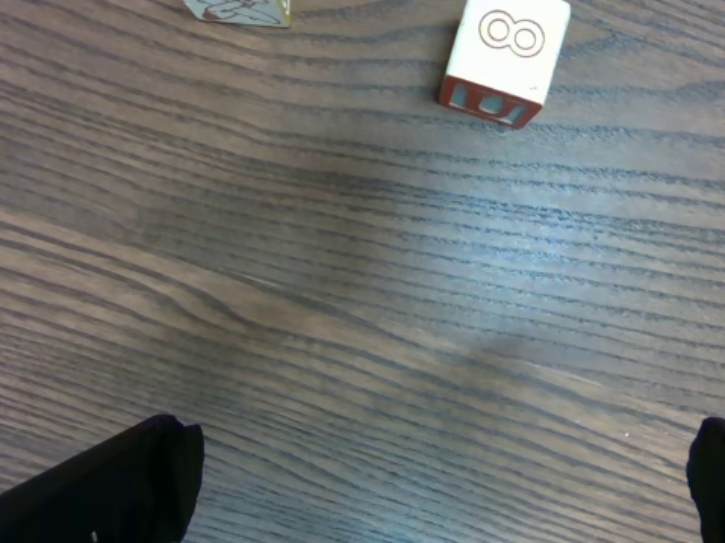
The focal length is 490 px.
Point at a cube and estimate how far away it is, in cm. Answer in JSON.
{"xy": [510, 34], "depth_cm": 14.2}
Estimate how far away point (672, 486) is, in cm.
17.9
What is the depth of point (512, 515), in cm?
17.6
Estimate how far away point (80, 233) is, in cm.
16.5
